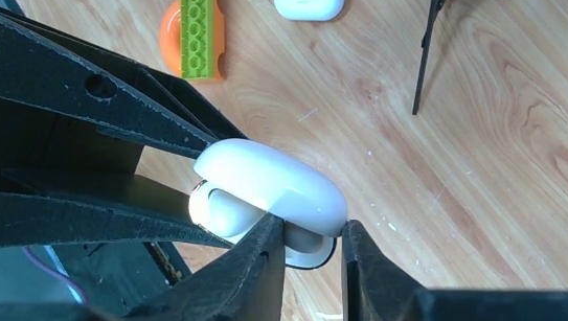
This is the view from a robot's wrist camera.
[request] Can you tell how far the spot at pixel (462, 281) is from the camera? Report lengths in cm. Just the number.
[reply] 37.7
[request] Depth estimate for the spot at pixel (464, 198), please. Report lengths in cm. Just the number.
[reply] 37.4
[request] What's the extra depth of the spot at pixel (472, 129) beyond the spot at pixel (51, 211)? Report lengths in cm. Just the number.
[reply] 21.9
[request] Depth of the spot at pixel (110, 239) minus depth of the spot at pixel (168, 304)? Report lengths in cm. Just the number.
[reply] 8.2
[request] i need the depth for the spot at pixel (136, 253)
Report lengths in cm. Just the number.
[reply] 53.0
